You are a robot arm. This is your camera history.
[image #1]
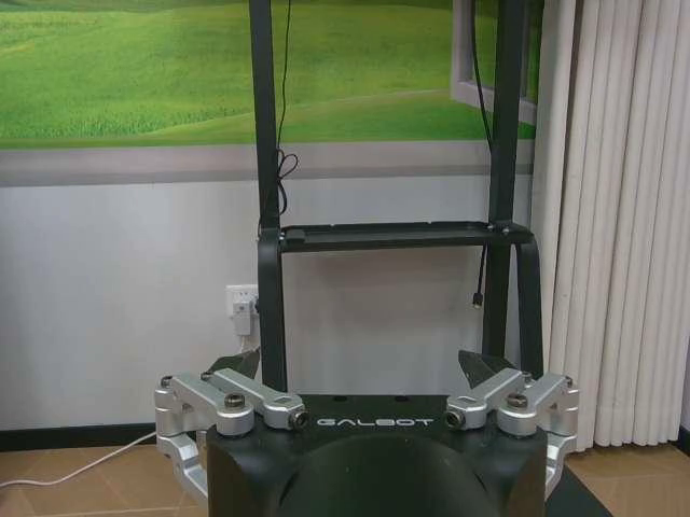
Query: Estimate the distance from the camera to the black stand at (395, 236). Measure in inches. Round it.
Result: The camera is 31 in from the black stand at (395, 236).
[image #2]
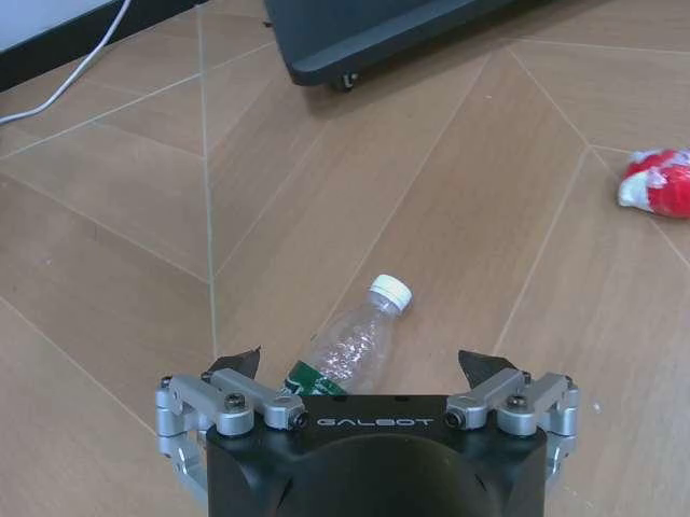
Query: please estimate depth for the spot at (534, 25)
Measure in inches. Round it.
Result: About 20 in.
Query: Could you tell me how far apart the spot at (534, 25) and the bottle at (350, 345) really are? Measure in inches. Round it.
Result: They're about 18 in apart.
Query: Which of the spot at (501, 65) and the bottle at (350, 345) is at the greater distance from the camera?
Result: The spot at (501, 65) is the farther one.
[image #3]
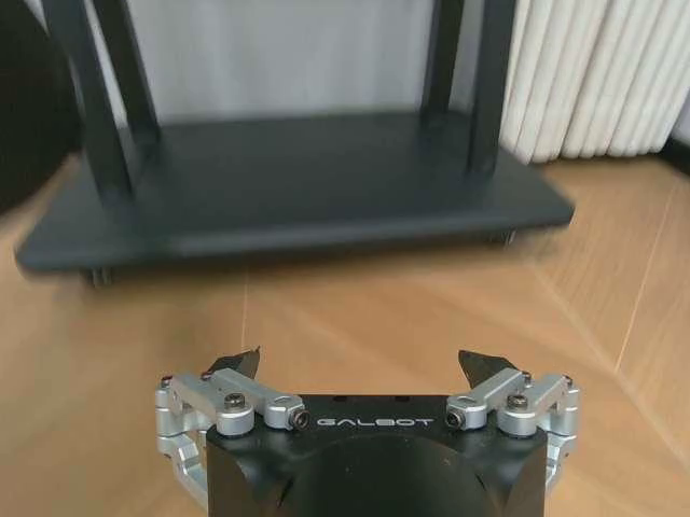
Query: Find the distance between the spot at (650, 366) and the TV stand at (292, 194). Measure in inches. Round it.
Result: 18 in or so.
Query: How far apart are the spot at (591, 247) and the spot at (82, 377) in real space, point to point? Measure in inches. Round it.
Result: Best guess: 27 in.
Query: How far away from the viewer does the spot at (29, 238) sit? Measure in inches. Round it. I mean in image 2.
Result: It's 23 in away.
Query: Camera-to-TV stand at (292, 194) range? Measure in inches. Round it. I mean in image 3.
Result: Close to 23 in.
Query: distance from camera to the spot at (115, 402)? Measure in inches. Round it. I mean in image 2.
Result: 16 in.
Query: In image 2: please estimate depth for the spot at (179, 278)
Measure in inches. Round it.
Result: About 18 in from the camera.
